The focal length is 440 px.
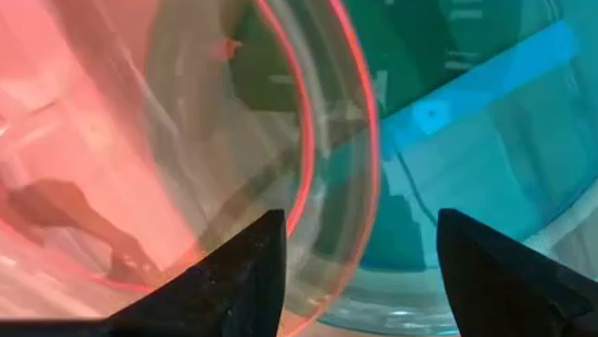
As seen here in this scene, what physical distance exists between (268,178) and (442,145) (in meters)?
0.056

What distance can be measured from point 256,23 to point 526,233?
0.114 m

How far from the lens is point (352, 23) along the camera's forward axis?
0.121 meters

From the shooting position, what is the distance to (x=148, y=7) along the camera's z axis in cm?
12.0

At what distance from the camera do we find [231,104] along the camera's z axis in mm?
133

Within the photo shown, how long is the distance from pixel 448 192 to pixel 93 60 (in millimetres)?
116

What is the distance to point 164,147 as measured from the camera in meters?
0.142

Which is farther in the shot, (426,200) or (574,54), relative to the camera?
(426,200)

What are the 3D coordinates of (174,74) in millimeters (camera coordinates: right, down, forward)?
(-36, -27, 130)

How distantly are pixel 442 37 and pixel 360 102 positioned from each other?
2.9 cm

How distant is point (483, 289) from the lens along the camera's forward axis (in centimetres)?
8.2

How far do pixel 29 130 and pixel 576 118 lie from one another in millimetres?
167

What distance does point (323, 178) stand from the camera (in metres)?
0.142

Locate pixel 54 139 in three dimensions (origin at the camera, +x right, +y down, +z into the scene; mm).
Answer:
(-75, -9, 141)

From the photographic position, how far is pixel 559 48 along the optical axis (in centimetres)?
12.0

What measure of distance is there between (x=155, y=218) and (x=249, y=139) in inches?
1.79

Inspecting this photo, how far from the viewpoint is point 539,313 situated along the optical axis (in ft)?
0.213

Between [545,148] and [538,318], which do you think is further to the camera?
[545,148]

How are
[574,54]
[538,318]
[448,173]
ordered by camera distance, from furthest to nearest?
[448,173] → [574,54] → [538,318]

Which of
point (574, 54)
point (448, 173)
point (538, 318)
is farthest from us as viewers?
point (448, 173)

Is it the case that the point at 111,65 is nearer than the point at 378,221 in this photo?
Yes

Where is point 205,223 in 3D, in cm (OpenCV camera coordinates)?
(-3.1, 1.9, 15.4)

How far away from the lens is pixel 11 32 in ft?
0.410
